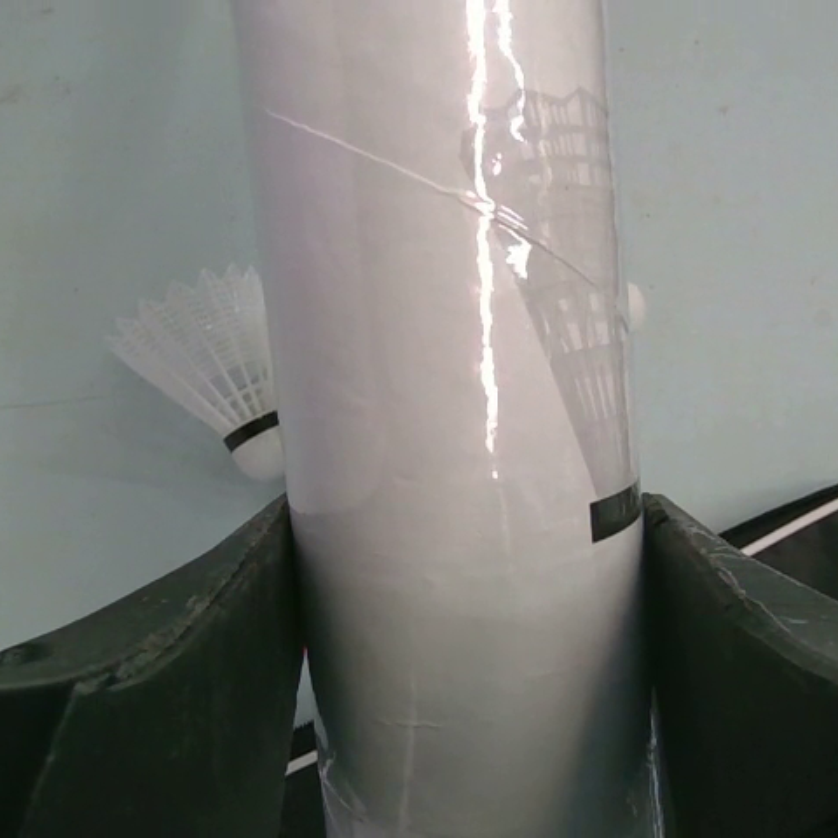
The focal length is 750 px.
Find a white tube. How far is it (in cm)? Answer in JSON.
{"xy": [430, 114], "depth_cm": 10.5}
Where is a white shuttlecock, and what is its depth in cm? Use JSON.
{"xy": [192, 344], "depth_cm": 27.9}
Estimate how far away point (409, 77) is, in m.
0.105
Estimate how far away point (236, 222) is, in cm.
34.0
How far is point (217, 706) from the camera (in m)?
0.091
